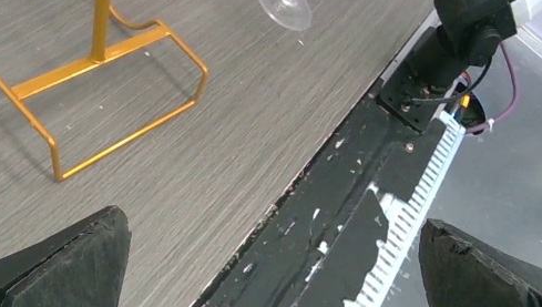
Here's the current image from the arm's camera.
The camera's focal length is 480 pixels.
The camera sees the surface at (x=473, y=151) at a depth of 58.9 centimetres.
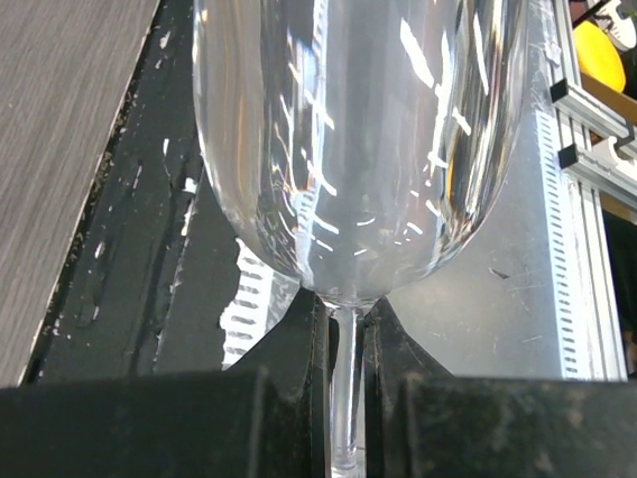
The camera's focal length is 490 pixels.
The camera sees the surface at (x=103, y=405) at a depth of 3.4 centimetres.
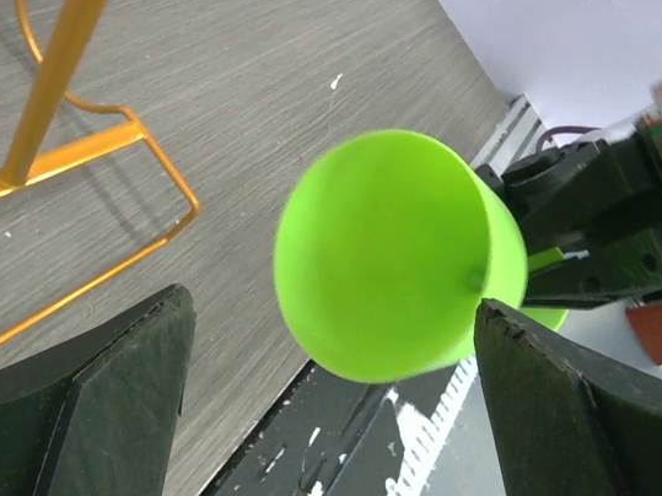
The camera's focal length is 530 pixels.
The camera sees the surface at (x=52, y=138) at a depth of 31.1 centimetres.
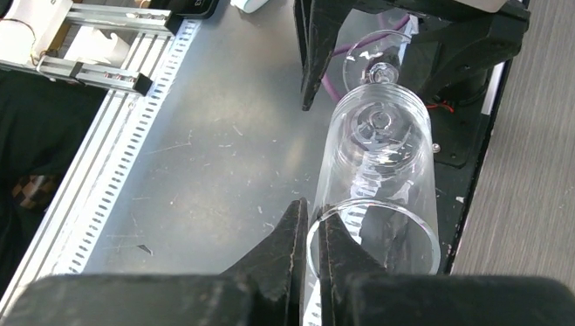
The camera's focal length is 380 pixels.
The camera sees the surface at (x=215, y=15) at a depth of 62.9 centimetres.
